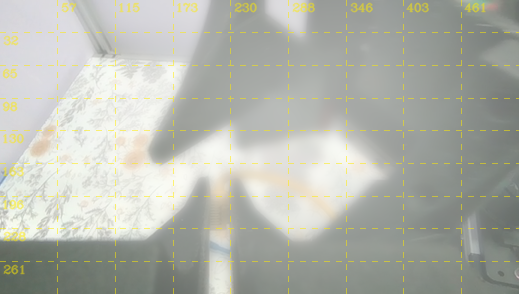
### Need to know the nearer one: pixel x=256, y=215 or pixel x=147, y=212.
pixel x=256, y=215

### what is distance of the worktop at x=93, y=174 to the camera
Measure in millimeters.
617

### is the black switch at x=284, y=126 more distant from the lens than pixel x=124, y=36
No.

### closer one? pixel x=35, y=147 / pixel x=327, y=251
pixel x=327, y=251

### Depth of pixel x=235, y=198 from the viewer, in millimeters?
119

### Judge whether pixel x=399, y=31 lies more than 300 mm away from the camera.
No.

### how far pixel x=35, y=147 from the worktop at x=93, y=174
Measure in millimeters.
157

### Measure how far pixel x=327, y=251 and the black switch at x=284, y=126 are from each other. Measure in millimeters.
567

